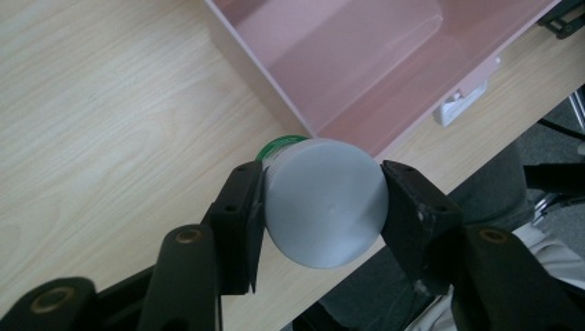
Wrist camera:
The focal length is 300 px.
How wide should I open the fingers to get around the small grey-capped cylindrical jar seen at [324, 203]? 3.8 cm.
